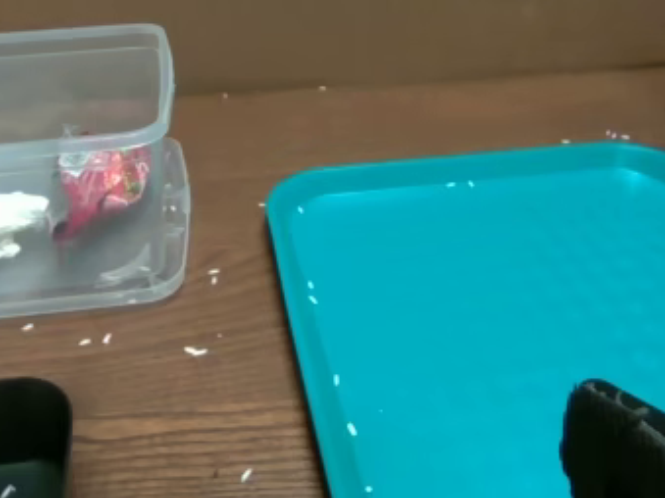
Give the along-axis distance from the fingertip plane to the red wrapper at (101,175). In m, please. Tell me briefly.
0.218 m along the approach axis.

Give the along-axis distance from the fingertip plane to the black tray at (14,410). In m, please. Tell me briefly.
0.120 m along the approach axis.

Give the along-axis distance from the fingertip plane to the teal tray at (516,273). In m, please. Tell me briefly.
0.241 m along the approach axis.

What left-right shift would put the TCP in line with the black tray at (14,410) in m? Answer in a sentence.
It comes to 0.101 m to the left.

The teal tray at (516,273), relative to the gripper: left side or right side? Tell me briefly.
Looks like right.

Looking down from my wrist, is the red wrapper at (101,175) off to my left?
yes

Tell me whether the hand should shift up or down, as the wrist camera sees it, to point at the black tray at (14,410). Answer in a sentence.
Move down in the image.

